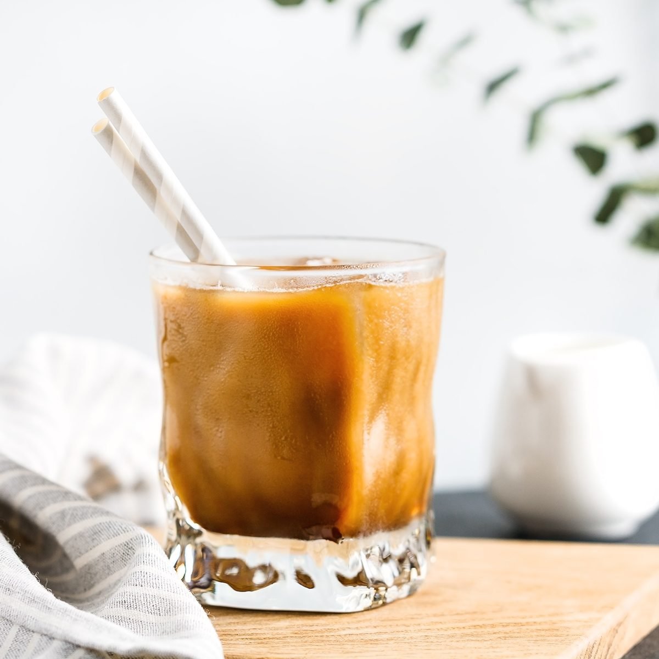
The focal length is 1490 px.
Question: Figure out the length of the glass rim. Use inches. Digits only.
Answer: 3

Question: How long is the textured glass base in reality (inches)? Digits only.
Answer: 3

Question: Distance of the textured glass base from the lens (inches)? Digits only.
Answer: 16

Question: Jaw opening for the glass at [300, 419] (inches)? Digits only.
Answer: 3

